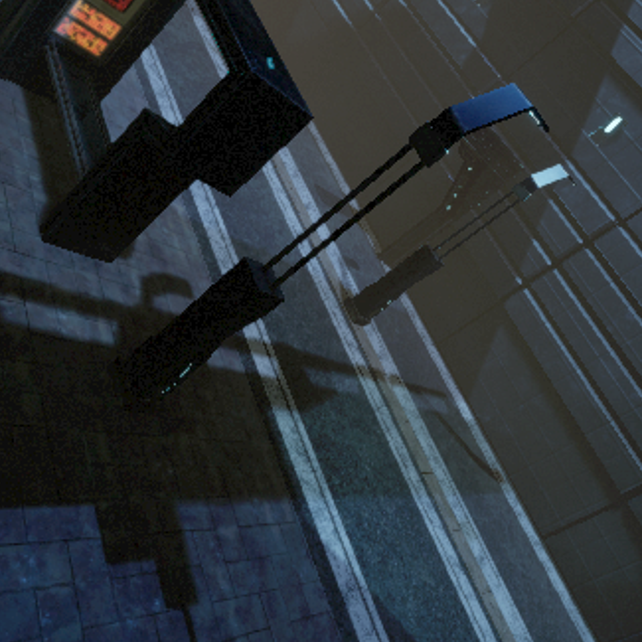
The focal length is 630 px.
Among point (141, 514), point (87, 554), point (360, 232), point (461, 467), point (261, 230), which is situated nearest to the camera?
point (87, 554)

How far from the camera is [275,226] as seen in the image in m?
15.0

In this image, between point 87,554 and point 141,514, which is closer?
point 87,554

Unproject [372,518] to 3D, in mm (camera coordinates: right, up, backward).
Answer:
(836, -3350, -10754)

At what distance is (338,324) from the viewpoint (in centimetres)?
1448

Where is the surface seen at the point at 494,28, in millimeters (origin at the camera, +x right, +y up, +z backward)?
(5435, 9251, -20300)

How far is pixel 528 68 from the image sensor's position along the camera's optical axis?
63.5 feet

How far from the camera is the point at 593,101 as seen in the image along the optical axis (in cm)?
1801

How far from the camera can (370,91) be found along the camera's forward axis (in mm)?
22442

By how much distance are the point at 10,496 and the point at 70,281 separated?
129 inches

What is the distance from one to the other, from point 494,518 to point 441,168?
10.8 m

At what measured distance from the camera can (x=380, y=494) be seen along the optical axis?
450 inches

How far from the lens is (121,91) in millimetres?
12819

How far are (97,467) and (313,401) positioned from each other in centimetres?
514

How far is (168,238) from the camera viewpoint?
10.9 m

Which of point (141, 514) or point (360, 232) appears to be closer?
point (141, 514)

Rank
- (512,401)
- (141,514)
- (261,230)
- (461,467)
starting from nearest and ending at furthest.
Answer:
(141,514) < (261,230) < (461,467) < (512,401)

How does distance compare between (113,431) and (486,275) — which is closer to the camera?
(113,431)

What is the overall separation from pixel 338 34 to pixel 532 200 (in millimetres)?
10714

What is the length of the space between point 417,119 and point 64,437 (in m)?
17.4

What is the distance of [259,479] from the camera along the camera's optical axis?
355 inches

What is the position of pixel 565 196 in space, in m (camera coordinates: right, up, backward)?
(6.67, 3.42, -17.70)

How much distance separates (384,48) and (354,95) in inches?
73.4
